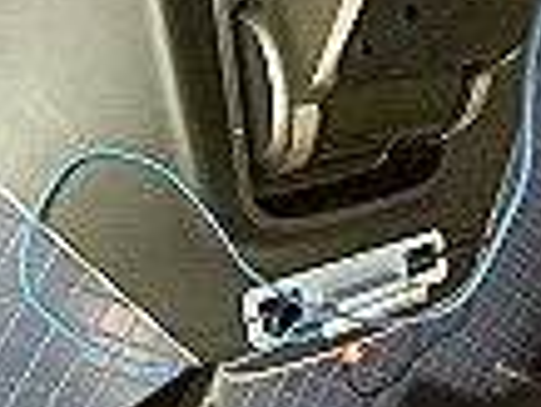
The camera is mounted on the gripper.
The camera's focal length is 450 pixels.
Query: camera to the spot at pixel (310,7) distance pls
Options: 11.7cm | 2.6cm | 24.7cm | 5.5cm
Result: 24.7cm
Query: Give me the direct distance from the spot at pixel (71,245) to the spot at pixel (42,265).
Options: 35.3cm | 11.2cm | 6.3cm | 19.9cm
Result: 35.3cm
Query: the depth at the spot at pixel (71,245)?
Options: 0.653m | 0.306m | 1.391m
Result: 0.306m
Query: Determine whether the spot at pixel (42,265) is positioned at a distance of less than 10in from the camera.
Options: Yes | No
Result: No
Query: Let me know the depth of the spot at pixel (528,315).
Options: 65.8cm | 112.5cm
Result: 112.5cm
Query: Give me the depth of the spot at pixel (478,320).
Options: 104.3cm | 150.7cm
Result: 104.3cm
